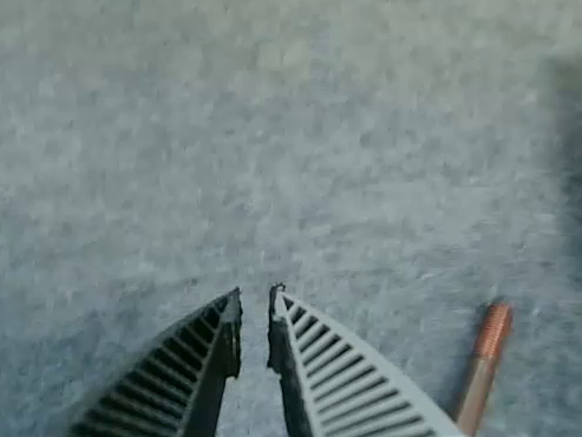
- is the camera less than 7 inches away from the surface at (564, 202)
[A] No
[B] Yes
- [A] No
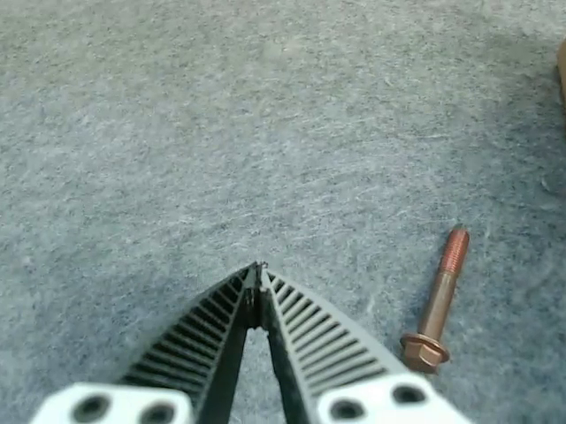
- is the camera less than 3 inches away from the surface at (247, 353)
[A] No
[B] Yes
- [A] No
